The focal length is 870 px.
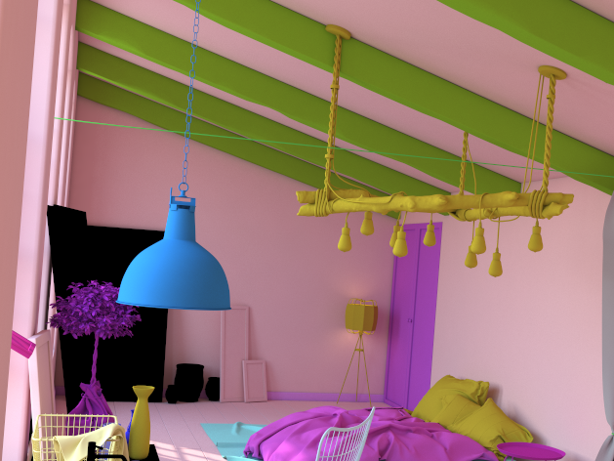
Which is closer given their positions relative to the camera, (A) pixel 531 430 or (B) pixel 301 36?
(B) pixel 301 36

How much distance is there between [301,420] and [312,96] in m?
3.19

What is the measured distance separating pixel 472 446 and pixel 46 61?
17.7 ft

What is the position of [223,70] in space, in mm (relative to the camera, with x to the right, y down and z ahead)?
(-771, -1477, 8176)

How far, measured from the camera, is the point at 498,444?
296 inches

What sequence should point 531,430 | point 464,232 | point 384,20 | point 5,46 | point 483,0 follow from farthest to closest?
point 464,232 > point 531,430 > point 384,20 > point 483,0 > point 5,46

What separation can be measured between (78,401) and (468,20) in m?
3.63

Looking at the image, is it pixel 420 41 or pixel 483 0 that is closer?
pixel 483 0

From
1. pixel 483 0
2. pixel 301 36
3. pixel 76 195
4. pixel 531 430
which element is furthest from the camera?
pixel 76 195

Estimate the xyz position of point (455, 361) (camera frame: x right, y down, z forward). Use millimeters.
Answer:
(1758, 1557, 10122)

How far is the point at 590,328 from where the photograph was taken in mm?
7441

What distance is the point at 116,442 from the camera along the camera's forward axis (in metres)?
3.97

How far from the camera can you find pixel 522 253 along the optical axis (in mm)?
8760

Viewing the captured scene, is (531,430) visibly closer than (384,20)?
No

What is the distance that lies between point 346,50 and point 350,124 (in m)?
2.13

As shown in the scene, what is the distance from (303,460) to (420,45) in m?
3.68

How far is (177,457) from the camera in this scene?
27.1 feet

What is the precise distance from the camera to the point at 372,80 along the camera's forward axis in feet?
21.1

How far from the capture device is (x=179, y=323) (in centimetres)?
1170

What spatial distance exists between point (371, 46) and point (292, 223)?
19.2 feet

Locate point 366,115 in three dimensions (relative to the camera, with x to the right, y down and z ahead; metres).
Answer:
(0.58, -1.11, 8.45)

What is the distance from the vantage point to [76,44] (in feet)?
29.3

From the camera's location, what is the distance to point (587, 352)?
7453 mm
